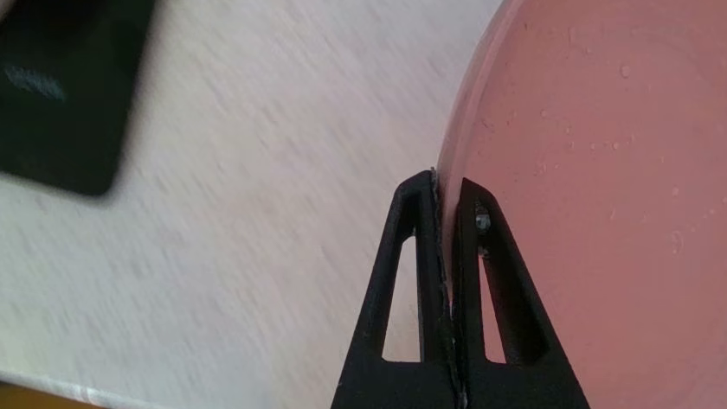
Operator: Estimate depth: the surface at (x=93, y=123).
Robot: approximately 25.1 cm
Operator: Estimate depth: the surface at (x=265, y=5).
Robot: approximately 24.7 cm
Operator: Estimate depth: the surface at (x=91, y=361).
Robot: approximately 28.3 cm
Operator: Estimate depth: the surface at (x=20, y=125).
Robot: approximately 25.0 cm
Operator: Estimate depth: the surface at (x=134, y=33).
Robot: approximately 24.1 cm
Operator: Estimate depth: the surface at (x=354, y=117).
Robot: approximately 26.0 cm
